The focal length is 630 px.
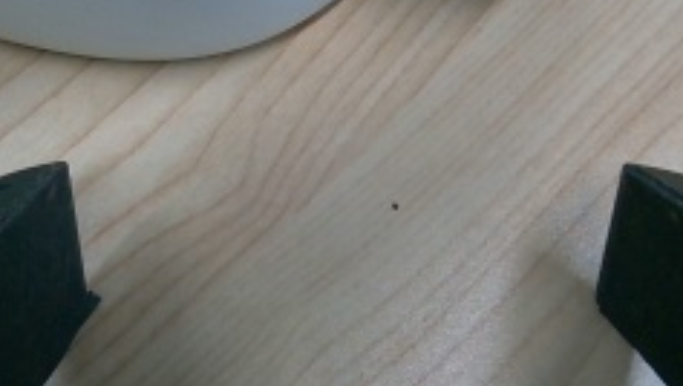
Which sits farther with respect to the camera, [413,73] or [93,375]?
[413,73]

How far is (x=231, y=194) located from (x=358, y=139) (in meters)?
0.03

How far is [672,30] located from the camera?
12.9cm

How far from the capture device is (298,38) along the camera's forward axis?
121 millimetres

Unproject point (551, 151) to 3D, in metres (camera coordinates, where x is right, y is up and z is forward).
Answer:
(0.037, 0.007, 0.115)

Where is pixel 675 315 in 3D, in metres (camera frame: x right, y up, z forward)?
(0.040, -0.015, 0.077)

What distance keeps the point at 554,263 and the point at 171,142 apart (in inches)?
2.69

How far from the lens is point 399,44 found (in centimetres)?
12.2

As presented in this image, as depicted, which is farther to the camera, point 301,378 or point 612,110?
point 612,110

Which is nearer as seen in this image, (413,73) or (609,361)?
(609,361)

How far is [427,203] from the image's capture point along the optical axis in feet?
0.35

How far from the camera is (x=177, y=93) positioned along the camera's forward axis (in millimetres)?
113

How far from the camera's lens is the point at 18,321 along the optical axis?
0.07m

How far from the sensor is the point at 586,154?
0.377ft

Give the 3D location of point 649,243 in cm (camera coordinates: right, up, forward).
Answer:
(3.9, -0.6, 8.2)

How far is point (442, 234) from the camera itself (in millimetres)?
106

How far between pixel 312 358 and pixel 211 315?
0.02 m

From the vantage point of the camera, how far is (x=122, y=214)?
0.336ft

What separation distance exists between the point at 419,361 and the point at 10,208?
0.203 ft

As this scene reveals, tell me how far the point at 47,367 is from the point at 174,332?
21mm
